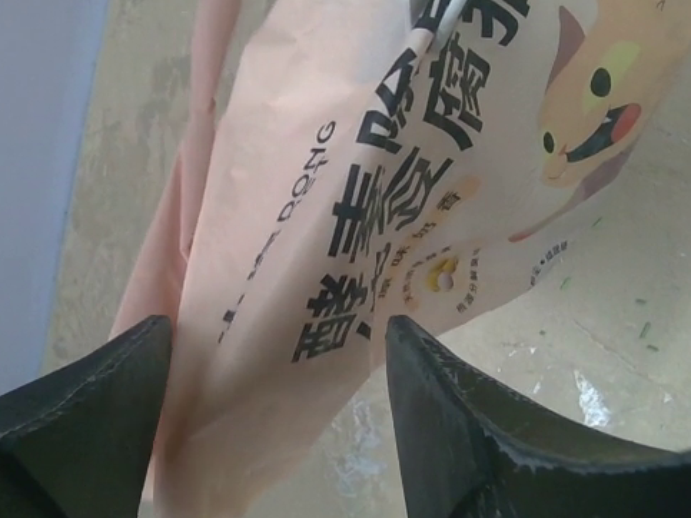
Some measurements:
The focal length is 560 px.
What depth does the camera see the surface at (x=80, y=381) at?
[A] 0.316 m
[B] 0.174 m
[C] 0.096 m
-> C
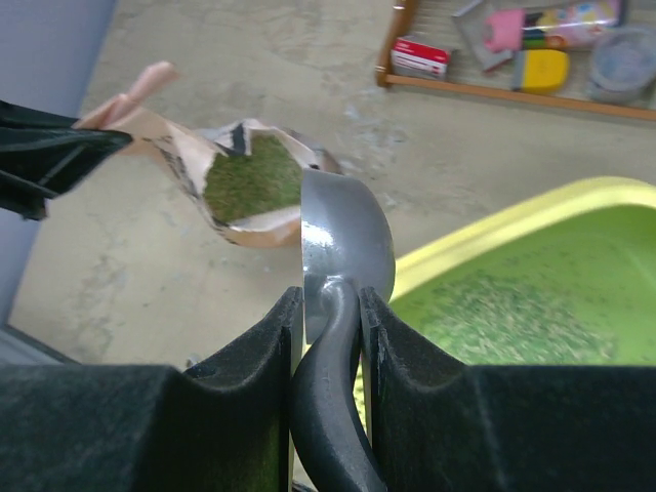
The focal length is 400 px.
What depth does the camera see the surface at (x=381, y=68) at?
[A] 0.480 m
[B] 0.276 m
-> A
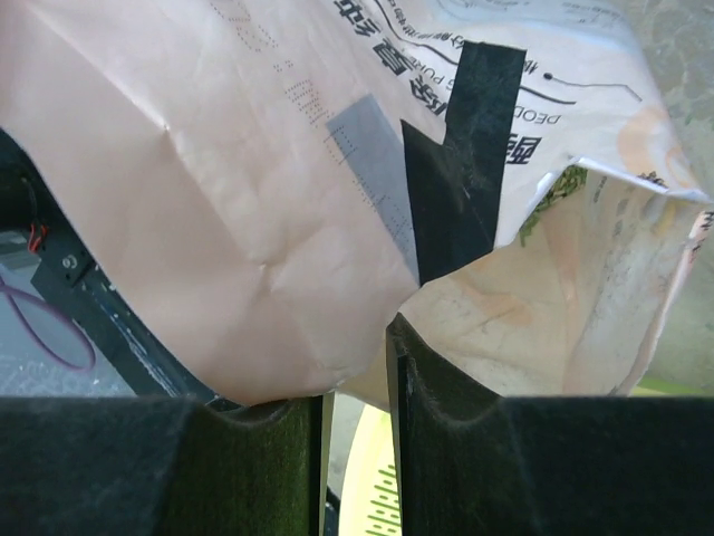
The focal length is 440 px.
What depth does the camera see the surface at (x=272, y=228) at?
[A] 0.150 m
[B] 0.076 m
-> B
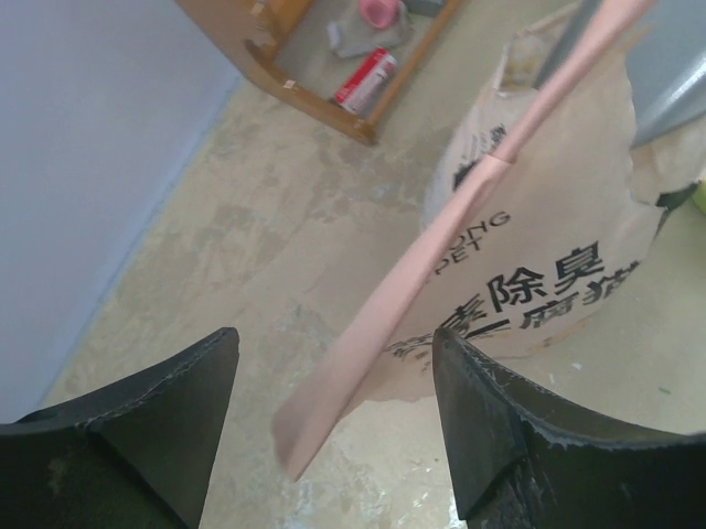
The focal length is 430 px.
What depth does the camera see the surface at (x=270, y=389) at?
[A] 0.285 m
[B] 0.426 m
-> B
